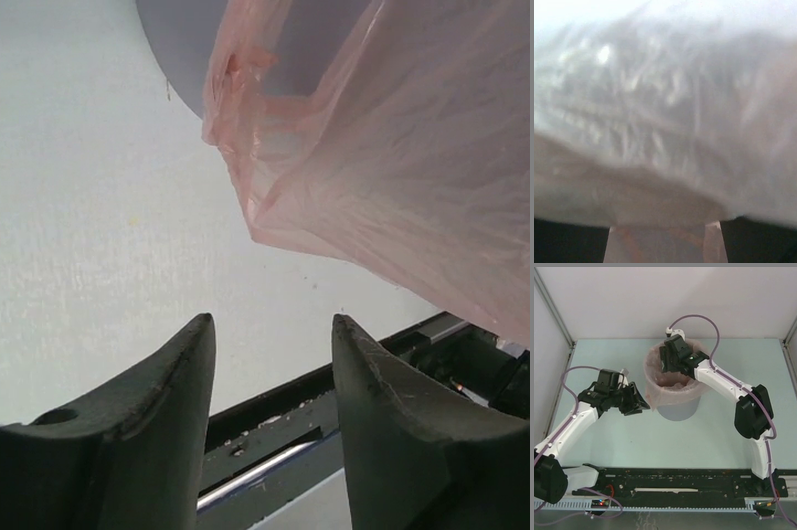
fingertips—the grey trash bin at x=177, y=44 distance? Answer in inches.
6.7
